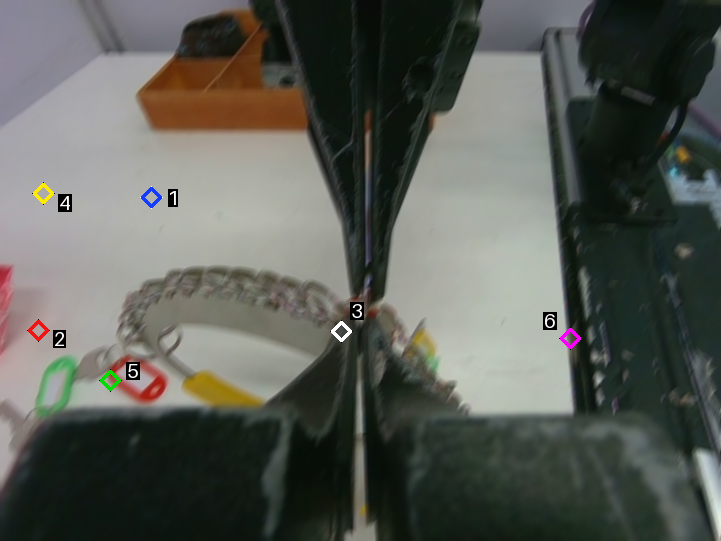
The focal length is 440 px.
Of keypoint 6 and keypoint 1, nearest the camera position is keypoint 6.
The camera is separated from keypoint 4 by 18.6 inches.
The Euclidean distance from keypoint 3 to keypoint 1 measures 15.6 inches.
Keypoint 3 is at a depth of 5.0 inches.
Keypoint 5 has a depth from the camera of 12.2 inches.
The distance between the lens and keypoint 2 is 13.6 inches.
